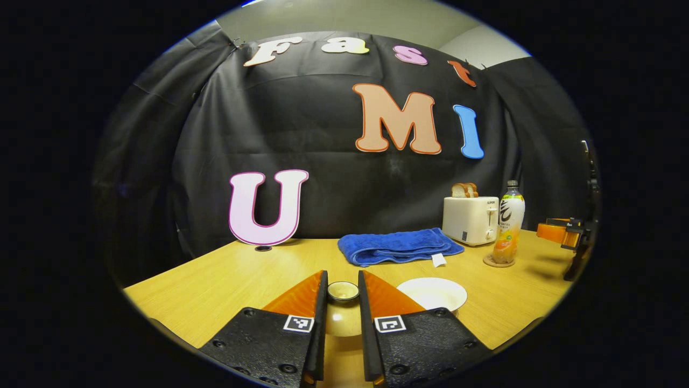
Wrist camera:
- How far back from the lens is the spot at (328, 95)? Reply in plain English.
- Along the camera's viewing axis, the spot at (328, 95) is 23.5 inches out.
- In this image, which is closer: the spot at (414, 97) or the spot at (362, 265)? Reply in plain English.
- Between the spot at (414, 97) and the spot at (362, 265), the one that comes first in depth is the spot at (362, 265).
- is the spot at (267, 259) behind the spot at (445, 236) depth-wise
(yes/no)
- No
